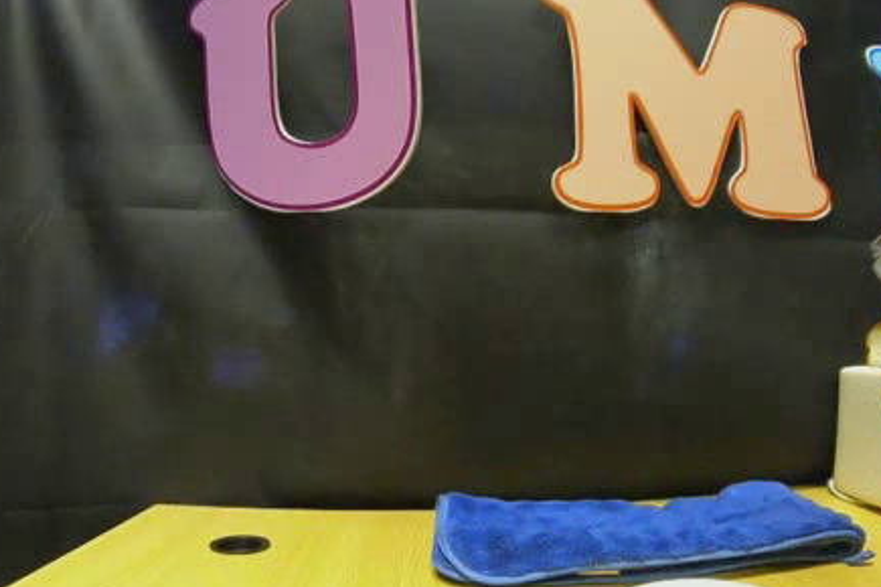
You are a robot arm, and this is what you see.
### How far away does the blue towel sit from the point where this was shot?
43.8 cm

